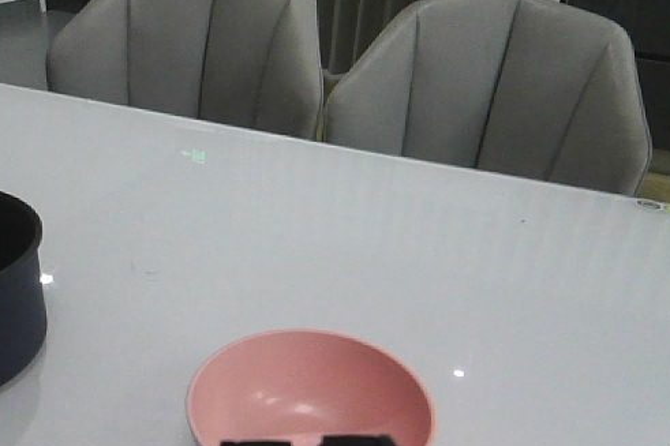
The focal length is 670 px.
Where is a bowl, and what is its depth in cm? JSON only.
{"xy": [299, 386], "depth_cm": 42.5}
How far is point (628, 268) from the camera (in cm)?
65.2
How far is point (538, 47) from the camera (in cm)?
103.6
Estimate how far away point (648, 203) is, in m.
0.784
